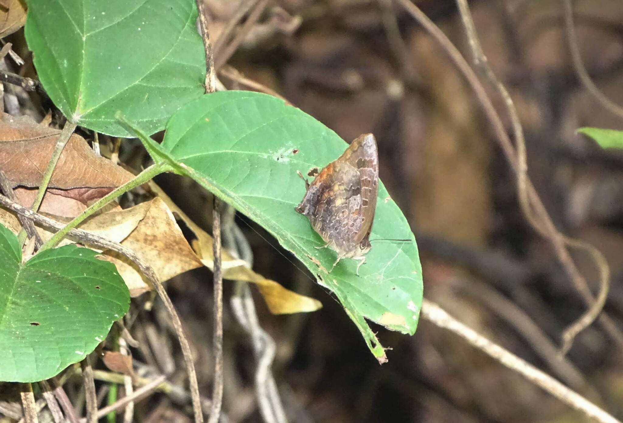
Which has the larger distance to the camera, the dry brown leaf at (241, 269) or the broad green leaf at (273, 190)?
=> The dry brown leaf
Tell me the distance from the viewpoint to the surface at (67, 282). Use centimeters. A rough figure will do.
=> 18 centimeters
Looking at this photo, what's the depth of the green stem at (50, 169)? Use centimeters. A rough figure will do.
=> 19 centimeters
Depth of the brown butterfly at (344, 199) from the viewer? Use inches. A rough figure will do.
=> 9 inches
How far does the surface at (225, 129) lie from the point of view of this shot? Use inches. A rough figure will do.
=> 7 inches
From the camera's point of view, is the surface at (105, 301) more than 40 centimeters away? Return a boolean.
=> False
